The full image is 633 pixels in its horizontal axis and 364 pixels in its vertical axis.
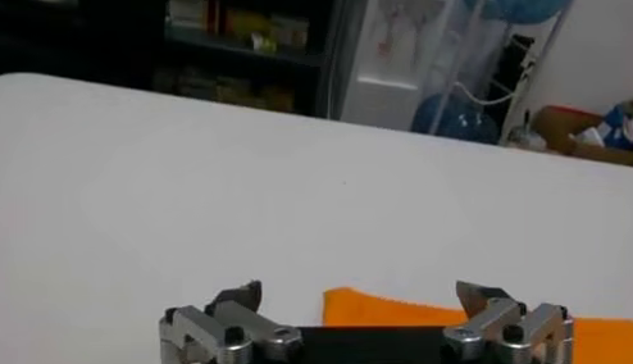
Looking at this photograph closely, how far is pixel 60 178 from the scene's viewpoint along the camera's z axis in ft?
1.05

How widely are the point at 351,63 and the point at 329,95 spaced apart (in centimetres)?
23.7

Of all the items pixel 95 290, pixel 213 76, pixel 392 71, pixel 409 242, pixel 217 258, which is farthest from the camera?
pixel 213 76

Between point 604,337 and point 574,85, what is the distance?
217.2 centimetres

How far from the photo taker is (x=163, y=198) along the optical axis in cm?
32.5

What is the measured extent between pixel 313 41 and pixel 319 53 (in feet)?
0.25

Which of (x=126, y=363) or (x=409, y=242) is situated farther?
(x=409, y=242)

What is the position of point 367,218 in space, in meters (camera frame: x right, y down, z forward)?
(0.043, 0.031, 0.351)

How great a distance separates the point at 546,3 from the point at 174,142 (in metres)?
1.41

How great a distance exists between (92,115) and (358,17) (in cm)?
121.7

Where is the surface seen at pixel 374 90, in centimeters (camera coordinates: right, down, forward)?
(21.9, -34.1, 156.8)

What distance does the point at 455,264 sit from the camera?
1.064 feet

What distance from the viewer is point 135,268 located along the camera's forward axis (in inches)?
10.55

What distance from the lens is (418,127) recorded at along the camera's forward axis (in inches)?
69.64

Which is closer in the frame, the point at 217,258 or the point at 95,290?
the point at 95,290

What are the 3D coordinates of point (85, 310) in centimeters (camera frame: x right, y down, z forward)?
(-12.8, 7.2, 23.8)

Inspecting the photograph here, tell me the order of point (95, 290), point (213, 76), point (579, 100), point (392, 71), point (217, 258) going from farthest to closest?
point (579, 100)
point (213, 76)
point (392, 71)
point (217, 258)
point (95, 290)

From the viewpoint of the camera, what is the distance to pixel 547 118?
80.33 inches

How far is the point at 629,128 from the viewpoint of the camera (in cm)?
188.0

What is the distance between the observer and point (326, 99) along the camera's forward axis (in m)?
1.76

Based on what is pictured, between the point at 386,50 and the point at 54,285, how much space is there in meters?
1.42

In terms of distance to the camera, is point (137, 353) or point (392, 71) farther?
point (392, 71)

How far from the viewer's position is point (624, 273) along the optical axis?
35.6 cm
